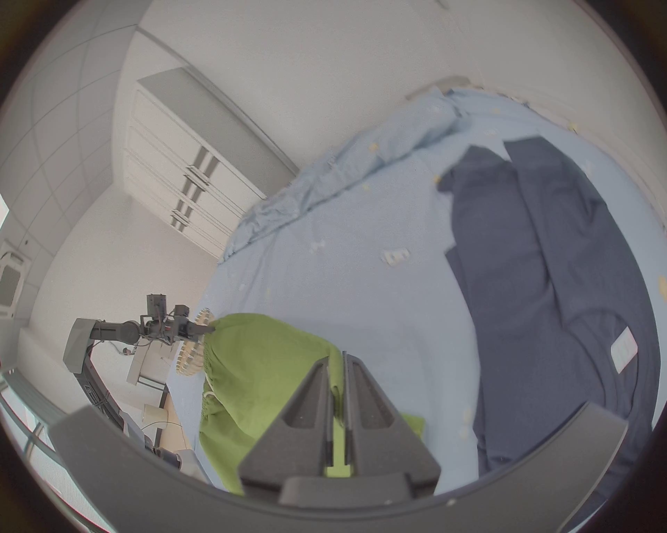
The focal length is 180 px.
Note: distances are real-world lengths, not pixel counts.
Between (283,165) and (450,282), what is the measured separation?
1771 millimetres

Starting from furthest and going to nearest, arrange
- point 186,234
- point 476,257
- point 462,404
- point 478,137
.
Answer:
point 186,234 → point 478,137 → point 476,257 → point 462,404

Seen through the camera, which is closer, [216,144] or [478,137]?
[478,137]

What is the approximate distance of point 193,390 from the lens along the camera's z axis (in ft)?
1.582

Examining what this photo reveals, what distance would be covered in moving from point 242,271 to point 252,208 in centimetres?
78.2

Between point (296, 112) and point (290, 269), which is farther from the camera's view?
point (296, 112)

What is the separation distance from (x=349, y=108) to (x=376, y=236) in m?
1.358

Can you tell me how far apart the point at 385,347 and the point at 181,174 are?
192.5 centimetres

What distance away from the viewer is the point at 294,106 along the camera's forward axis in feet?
3.686

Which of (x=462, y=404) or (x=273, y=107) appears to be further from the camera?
(x=273, y=107)

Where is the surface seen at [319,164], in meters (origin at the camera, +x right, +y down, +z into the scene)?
(-0.053, -0.425, 0.685)

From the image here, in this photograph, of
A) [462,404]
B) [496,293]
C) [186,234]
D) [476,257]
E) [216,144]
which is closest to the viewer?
[462,404]

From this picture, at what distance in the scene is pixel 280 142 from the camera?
1396mm

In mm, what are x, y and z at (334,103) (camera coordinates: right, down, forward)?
(15, -1243, 1070)

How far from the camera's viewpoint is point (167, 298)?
2357 mm

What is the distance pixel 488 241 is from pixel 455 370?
0.169m

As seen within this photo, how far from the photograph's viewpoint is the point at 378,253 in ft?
1.053

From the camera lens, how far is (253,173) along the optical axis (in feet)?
4.101

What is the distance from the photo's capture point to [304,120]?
3.987 feet

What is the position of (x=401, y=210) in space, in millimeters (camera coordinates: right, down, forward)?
(140, -115, 344)

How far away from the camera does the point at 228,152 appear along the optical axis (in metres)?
1.089

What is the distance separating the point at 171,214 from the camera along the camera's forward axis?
1.613 m

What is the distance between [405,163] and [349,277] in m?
0.361
